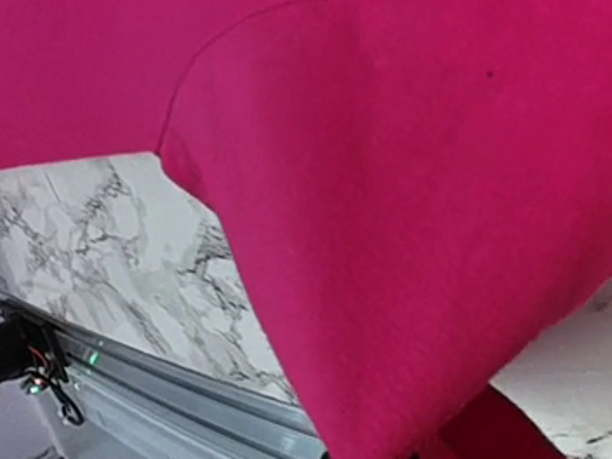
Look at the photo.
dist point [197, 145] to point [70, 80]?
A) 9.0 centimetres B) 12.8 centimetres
B
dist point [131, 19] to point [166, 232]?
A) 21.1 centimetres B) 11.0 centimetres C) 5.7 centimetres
B
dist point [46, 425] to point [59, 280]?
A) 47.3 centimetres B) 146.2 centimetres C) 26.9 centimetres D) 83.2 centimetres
A
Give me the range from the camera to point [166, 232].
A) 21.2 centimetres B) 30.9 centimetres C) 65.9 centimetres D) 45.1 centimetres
B
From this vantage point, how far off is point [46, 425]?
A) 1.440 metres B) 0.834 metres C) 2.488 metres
B
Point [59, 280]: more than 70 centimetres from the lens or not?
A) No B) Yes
A
